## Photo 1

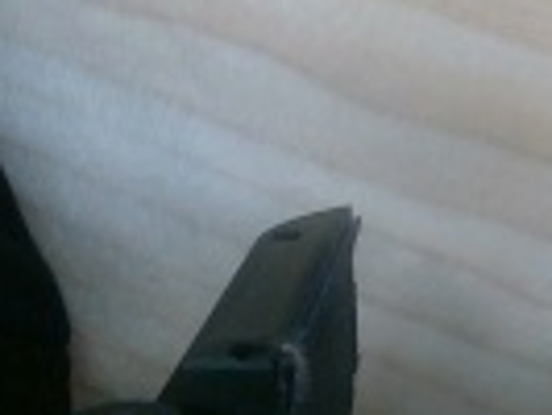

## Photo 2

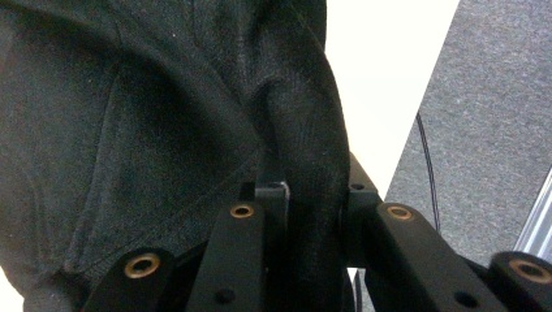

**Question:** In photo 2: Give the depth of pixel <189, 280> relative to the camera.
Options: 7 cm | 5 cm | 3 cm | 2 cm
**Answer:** 7 cm

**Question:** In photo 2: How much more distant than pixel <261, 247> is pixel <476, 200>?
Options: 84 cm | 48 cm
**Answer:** 84 cm

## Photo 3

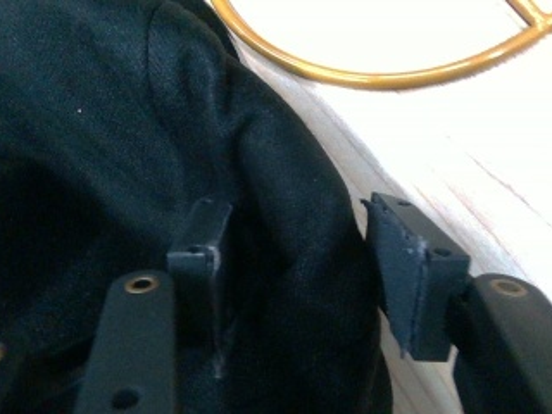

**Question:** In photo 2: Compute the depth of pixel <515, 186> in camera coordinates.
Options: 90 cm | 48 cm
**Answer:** 90 cm

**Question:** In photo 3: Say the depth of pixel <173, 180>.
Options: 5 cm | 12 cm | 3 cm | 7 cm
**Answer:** 12 cm

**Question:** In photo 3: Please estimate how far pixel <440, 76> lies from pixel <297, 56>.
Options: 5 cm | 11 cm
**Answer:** 5 cm

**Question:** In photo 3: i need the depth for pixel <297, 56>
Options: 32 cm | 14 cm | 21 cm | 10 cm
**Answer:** 14 cm

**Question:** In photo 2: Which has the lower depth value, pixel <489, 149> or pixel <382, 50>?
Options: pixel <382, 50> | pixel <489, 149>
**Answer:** pixel <382, 50>

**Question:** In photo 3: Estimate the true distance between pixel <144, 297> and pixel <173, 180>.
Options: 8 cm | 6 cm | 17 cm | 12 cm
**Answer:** 6 cm

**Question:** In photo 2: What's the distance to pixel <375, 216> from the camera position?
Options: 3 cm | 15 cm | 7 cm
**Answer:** 7 cm

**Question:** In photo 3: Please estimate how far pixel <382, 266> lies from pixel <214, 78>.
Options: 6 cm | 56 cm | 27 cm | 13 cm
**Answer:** 6 cm

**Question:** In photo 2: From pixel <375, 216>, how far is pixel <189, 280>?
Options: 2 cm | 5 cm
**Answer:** 5 cm

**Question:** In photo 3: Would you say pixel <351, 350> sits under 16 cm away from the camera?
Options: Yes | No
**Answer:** Yes

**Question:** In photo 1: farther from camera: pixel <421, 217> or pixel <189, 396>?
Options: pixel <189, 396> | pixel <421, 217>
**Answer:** pixel <421, 217>

